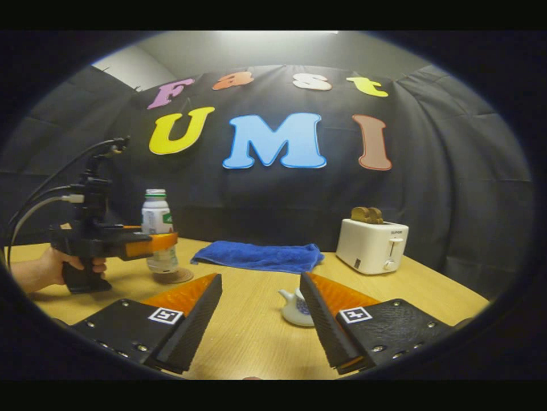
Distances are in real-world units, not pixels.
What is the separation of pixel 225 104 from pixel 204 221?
0.566 meters

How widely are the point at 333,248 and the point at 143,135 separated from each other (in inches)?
39.92

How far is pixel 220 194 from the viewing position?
25.62 inches

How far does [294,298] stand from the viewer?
0.680 ft

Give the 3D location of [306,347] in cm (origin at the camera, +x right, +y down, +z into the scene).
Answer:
(4.9, 18.7, 15.8)

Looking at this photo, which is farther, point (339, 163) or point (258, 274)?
point (339, 163)

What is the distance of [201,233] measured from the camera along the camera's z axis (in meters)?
0.682

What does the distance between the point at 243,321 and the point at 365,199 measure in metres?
0.578

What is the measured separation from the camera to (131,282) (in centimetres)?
25.7

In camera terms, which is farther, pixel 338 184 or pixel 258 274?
pixel 338 184

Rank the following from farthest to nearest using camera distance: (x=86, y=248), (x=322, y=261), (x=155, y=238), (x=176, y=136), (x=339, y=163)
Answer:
1. (x=176, y=136)
2. (x=339, y=163)
3. (x=322, y=261)
4. (x=155, y=238)
5. (x=86, y=248)

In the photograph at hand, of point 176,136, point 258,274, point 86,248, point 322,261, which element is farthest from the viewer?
point 176,136

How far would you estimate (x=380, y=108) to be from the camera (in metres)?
0.589

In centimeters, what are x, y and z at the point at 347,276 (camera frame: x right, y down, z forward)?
(18.8, 18.8, 40.2)

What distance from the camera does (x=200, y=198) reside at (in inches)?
26.05

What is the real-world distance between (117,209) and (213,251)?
0.618m

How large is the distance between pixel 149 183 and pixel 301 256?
27.75 inches

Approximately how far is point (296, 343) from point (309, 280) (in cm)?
13.2

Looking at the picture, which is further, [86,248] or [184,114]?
[184,114]

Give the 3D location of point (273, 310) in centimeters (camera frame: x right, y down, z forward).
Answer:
(0.6, 18.4, 25.0)

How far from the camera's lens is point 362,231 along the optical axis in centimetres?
43.2

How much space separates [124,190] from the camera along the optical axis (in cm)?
67.9

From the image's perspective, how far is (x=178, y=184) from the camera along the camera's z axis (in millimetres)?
672
